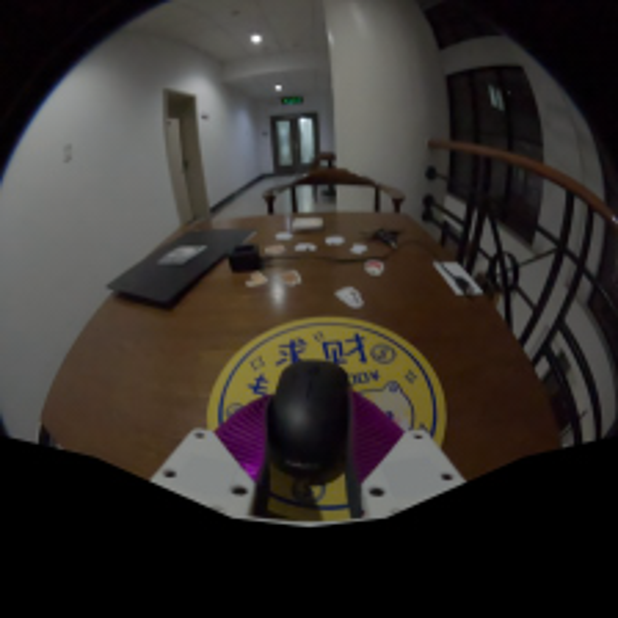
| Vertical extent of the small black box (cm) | 3 |
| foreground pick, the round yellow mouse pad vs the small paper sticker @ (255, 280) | round yellow mouse pad |
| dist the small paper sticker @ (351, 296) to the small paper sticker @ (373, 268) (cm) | 9 |
